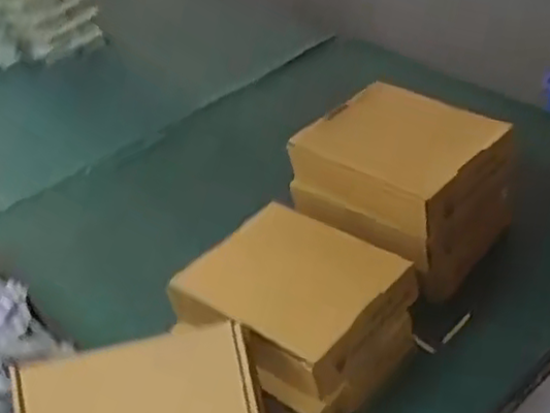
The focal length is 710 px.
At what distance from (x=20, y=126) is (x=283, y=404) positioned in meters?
1.100

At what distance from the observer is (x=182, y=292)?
777 millimetres

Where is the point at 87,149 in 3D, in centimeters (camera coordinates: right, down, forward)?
(-39.8, -11.9, 165.6)

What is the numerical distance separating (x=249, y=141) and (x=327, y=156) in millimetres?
385

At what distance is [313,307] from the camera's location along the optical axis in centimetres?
73.7

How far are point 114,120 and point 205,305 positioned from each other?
0.944 metres

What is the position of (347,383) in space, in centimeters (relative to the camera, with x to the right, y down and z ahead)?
(7.6, 18.5, 72.8)

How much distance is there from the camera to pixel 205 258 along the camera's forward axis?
785 millimetres

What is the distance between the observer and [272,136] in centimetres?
120.5

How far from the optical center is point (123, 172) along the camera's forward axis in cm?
130.0

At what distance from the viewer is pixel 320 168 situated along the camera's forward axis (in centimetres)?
85.5

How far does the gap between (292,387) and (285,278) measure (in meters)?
0.116

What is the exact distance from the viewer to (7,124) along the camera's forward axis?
1.611 meters

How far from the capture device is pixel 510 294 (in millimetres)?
1062

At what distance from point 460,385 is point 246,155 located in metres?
0.596

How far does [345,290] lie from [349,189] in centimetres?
14.1

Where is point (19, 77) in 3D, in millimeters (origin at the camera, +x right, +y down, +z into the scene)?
(-499, -251, 1557)

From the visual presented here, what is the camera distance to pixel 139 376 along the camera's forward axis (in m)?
0.646
